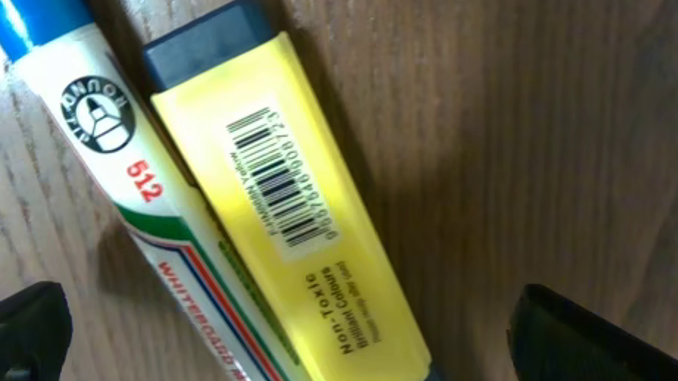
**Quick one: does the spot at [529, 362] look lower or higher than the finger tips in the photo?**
lower

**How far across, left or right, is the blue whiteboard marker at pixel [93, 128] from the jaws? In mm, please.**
32 millimetres left

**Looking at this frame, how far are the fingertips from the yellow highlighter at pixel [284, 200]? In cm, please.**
about 2.5 centimetres

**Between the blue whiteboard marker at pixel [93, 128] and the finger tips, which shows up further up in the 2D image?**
the blue whiteboard marker at pixel [93, 128]

